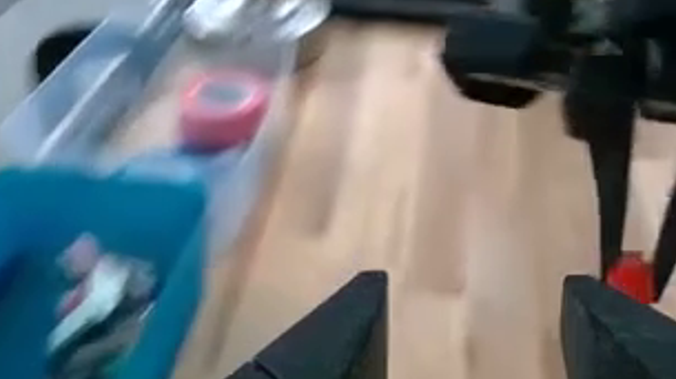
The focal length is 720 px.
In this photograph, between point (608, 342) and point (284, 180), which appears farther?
point (284, 180)

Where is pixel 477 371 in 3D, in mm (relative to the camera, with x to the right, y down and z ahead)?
(79, 102, 396)

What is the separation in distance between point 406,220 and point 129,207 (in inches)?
7.21

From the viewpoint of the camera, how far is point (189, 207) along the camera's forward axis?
1.387 ft

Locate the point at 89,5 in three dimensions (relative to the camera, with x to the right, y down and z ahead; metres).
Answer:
(-0.942, -0.706, 2.869)

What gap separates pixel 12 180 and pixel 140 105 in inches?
7.56

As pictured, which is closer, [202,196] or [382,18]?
[202,196]

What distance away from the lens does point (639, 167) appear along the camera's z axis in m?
0.554

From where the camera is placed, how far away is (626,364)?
78 millimetres

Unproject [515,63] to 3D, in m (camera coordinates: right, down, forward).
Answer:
(0.073, -0.052, 0.290)

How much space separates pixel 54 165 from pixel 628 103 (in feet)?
1.037

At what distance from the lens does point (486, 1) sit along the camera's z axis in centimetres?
77.9

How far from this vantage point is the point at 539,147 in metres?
0.576

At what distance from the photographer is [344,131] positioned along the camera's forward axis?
590mm

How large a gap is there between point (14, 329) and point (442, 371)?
23.9cm

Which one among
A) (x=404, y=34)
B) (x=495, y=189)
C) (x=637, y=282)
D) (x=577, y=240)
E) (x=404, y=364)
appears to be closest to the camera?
(x=637, y=282)

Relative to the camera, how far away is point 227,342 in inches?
16.28

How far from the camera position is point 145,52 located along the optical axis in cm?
64.0

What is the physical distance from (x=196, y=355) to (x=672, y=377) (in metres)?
0.363

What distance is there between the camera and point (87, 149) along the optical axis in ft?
1.787

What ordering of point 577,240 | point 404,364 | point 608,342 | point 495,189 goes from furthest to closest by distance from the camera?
point 495,189 → point 577,240 → point 404,364 → point 608,342

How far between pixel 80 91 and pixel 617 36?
42.5 centimetres

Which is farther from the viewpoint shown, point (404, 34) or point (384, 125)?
point (404, 34)
